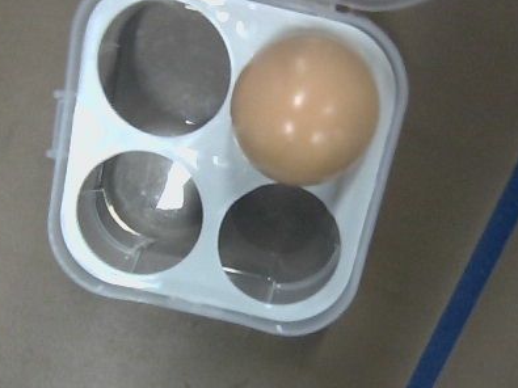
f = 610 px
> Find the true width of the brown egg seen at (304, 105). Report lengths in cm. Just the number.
4.1
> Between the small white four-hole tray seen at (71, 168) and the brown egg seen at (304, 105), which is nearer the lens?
brown egg
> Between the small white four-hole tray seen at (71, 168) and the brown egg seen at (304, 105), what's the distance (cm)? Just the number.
8.3
